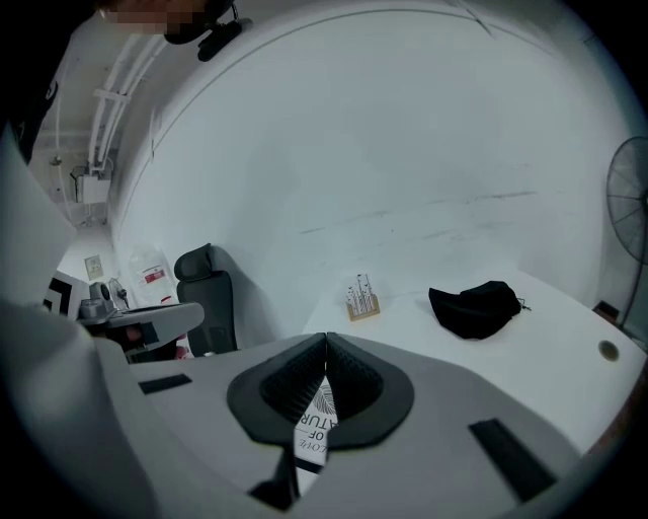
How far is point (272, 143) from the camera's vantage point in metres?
0.52

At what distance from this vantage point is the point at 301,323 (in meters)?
0.69

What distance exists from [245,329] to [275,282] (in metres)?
0.45

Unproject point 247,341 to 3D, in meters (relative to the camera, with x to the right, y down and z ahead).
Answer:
(-0.485, 0.529, 0.846)

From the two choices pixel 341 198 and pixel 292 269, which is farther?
pixel 292 269

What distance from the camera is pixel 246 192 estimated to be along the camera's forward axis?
1.965 feet

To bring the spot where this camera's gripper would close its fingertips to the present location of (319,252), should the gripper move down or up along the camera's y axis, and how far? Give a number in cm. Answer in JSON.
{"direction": "up", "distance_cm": 7.3}

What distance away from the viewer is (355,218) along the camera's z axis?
20.35 inches

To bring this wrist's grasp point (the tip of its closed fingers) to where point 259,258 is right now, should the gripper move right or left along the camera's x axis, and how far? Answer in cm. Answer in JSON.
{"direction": "left", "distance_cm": 28.4}

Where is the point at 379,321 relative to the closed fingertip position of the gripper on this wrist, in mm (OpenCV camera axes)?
(181, 147, 339)

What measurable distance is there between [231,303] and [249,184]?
21.02 inches

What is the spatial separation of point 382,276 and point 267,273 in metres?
0.49

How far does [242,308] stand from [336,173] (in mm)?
817

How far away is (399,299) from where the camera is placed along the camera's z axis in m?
0.52

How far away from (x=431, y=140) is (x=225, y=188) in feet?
2.87

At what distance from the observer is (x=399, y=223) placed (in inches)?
18.97

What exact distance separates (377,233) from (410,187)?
0.640 feet

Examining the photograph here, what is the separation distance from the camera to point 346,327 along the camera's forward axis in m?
0.46

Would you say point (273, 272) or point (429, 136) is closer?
point (429, 136)

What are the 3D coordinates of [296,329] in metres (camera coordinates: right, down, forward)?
(-0.136, 0.353, 0.706)

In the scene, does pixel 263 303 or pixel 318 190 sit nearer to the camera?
pixel 318 190

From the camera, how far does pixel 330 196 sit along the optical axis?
519mm

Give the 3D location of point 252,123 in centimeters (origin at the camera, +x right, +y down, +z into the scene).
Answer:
(-31.3, -59.4, 50.8)

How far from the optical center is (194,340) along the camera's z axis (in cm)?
67.0

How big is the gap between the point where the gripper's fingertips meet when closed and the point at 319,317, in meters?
0.48
